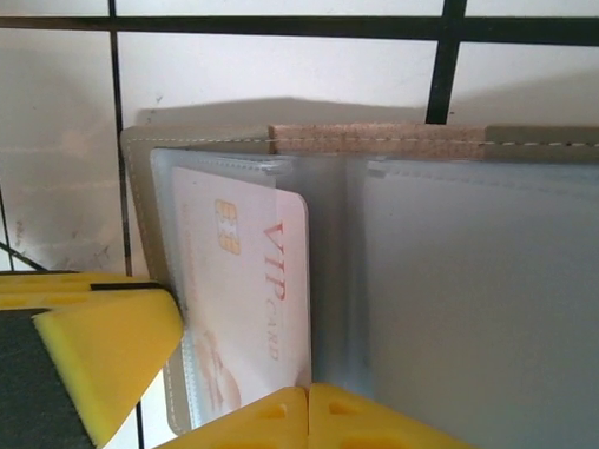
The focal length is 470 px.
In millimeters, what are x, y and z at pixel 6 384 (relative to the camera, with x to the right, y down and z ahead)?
(-64, 35, 99)

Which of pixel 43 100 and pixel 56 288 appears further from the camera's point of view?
pixel 43 100

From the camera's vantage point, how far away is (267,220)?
3.86 inches

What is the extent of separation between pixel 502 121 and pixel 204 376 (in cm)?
10.3

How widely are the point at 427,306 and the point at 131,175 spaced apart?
0.324ft

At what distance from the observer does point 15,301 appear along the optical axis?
0.381 ft

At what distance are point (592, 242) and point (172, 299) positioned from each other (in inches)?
4.17

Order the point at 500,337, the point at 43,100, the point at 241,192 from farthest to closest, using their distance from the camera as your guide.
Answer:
the point at 43,100 > the point at 241,192 > the point at 500,337

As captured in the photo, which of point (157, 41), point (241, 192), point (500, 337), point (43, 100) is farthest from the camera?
point (43, 100)

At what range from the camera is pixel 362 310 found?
9.6cm

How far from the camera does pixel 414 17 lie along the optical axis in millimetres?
82

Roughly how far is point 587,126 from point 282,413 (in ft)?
0.219

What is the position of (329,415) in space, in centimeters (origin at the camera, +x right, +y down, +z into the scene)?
(0.5, 3.2, 7.6)

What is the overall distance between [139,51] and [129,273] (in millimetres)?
73

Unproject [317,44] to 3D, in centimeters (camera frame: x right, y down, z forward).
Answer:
(0.4, -3.6, 9.5)

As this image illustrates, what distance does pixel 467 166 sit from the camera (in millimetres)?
79

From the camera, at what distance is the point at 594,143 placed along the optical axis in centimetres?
7.0

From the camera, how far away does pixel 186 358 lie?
13.9 cm

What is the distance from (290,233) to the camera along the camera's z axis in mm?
94

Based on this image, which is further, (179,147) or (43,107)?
(43,107)

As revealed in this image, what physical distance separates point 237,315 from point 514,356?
62 mm

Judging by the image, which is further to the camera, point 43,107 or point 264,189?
point 43,107

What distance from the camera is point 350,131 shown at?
95 mm
